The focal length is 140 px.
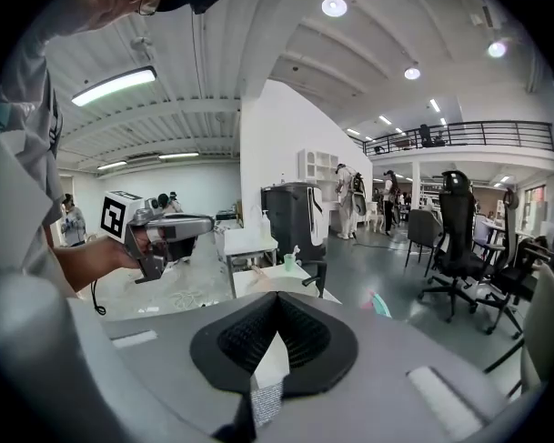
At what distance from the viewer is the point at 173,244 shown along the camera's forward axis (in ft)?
0.741

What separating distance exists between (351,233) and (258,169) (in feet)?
7.869

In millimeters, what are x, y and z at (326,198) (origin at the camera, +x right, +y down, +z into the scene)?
(1187, -551, 3194)

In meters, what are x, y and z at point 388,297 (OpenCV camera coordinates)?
(1.139, 0.777, 1.058)

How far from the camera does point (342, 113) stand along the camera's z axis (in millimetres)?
5672

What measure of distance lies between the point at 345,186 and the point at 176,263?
3.772m

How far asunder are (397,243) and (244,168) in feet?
10.814

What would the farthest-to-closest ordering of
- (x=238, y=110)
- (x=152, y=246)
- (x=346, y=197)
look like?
(x=346, y=197) > (x=238, y=110) > (x=152, y=246)

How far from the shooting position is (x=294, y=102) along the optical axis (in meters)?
2.630

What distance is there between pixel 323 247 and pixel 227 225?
1535mm

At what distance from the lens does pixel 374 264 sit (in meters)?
1.728

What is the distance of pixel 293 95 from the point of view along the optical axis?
2.597 m

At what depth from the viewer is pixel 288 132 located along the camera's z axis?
267.7 centimetres

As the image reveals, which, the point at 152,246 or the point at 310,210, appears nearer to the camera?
the point at 152,246

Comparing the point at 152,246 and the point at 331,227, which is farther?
the point at 331,227

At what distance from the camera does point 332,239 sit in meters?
2.836

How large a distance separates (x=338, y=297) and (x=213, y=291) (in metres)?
1.590

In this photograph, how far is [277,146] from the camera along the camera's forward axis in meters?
2.628

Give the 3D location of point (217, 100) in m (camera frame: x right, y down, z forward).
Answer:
(-0.998, -2.044, 1.779)

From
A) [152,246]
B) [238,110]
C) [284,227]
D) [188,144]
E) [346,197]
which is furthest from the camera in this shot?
[188,144]

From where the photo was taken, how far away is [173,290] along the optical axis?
1592 millimetres

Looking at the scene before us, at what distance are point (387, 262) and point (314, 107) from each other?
12.453ft

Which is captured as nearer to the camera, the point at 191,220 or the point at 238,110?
the point at 191,220
